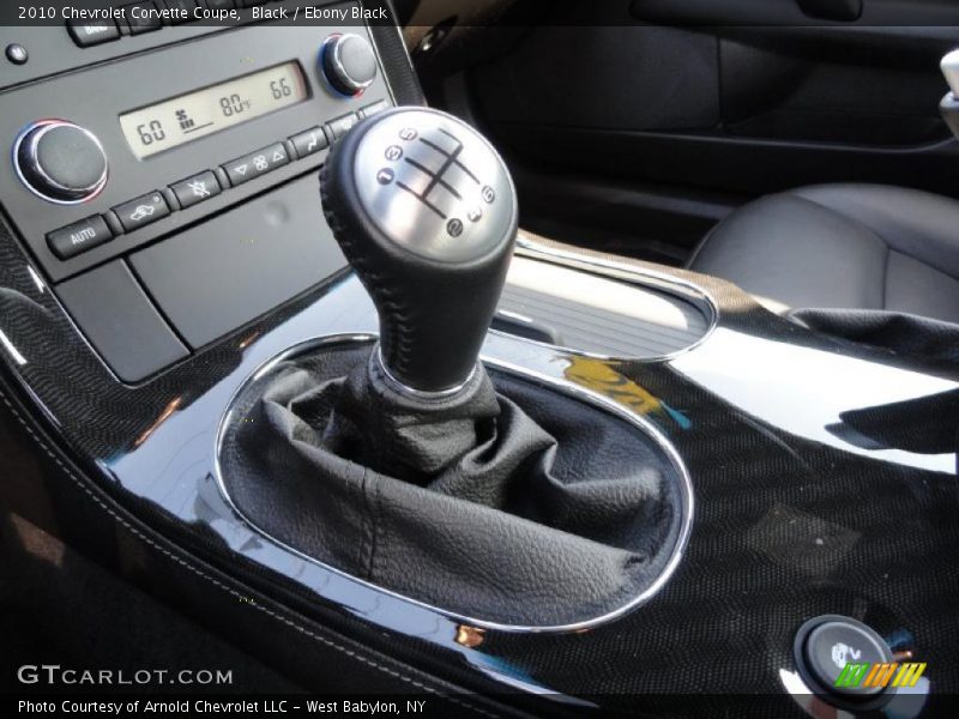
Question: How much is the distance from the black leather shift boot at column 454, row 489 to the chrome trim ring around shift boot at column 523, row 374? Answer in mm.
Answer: Somewhere around 80 mm.

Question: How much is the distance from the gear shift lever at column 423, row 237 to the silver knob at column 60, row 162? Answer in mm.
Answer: Somewhere around 173 mm.

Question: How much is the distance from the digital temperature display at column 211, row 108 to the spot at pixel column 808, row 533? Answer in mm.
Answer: Somewhere around 297 mm.

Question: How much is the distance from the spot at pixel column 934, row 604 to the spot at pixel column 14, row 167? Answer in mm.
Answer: Somewhere around 359 mm.

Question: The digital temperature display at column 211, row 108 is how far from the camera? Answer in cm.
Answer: 57.2 cm from the camera.

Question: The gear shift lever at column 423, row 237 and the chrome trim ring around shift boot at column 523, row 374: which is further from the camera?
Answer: The chrome trim ring around shift boot sits farther back.

